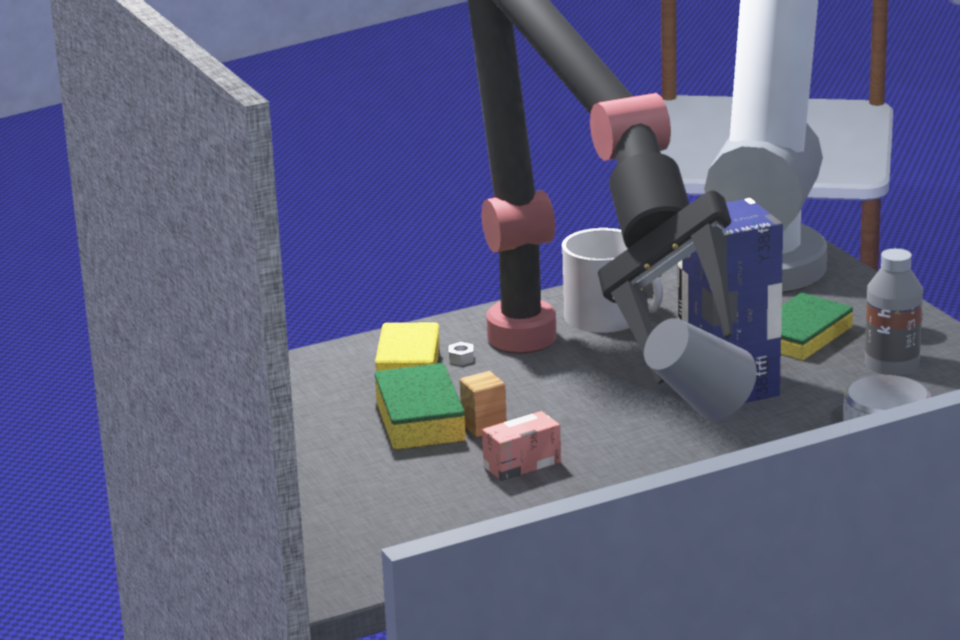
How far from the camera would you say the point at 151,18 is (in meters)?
2.10

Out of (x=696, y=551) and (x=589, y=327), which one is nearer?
(x=696, y=551)

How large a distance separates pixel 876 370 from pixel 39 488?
6.725 feet

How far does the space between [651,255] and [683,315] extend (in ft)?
0.79

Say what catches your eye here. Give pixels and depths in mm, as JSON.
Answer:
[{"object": "nut", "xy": [461, 354], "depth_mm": 2559}, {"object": "block", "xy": [483, 401], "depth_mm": 2403}]

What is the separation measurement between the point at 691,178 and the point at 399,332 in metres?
1.65

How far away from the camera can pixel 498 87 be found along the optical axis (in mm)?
2513

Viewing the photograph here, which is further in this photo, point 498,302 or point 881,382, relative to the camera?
point 498,302

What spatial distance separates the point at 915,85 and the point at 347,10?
1502 millimetres

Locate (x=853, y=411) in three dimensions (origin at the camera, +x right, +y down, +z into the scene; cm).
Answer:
(36.6, 9.0, 238.2)

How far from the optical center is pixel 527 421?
7.724ft

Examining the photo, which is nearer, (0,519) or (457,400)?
(457,400)

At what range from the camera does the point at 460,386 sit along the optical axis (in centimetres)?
242.2

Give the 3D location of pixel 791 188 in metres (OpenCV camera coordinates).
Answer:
(0.339, -0.143, 2.643)

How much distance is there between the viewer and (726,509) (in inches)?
76.48

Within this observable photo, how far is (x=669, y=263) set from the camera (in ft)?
7.37

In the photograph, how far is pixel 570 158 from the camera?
548.9cm

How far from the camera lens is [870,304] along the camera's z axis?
2493 mm
